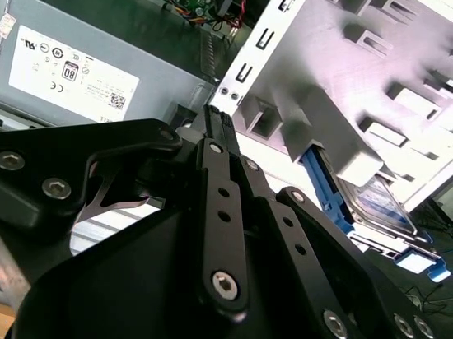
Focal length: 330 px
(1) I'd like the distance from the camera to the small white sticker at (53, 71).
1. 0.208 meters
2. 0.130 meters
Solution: 1
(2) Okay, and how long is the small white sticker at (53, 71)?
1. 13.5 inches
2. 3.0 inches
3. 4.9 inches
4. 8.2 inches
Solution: 2
